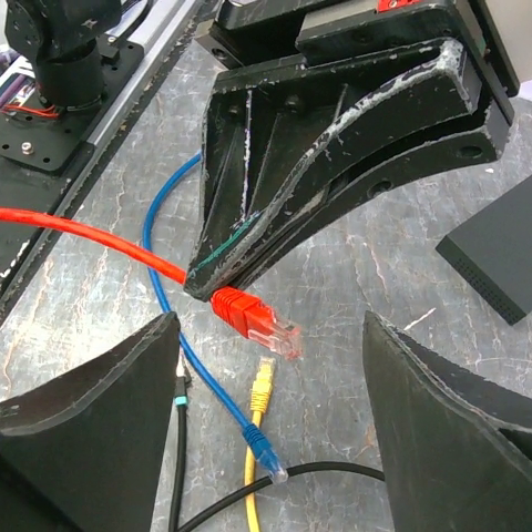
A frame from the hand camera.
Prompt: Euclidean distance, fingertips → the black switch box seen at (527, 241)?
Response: Roughly 0.394 m

